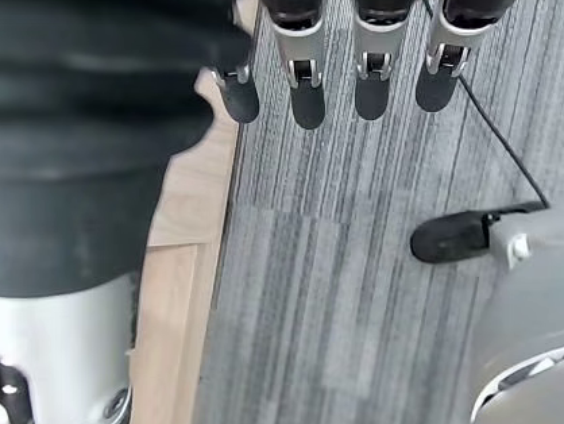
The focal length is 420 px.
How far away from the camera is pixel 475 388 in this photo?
184 mm

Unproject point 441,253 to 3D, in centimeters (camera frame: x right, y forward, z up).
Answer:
(22.6, 60.2, -5.9)

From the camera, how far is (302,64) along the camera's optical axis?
0.15 metres

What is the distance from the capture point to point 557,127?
567 mm

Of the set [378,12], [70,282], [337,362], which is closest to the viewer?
[70,282]

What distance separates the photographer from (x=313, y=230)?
26.44 inches

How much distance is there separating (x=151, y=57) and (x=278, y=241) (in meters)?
0.64

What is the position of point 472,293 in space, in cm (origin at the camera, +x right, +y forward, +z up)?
(27.1, 60.6, -11.7)

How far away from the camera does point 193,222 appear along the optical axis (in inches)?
24.50

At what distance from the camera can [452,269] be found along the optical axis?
0.61 meters

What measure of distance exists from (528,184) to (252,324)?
463mm

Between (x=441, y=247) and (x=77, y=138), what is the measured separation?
0.61m

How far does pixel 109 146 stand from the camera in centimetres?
5.0

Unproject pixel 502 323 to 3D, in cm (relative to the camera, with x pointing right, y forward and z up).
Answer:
(11.2, 21.6, -5.7)

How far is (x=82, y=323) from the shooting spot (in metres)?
0.06

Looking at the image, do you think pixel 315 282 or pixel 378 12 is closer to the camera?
pixel 378 12

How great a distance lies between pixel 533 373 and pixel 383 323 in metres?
0.49

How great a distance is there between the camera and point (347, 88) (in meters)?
0.65

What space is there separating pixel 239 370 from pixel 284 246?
0.737ft

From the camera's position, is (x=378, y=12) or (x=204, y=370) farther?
(x=204, y=370)

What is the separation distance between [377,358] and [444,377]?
0.10 m

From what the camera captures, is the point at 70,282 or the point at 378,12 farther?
the point at 378,12

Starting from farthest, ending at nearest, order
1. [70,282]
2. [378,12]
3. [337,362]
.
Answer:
1. [337,362]
2. [378,12]
3. [70,282]
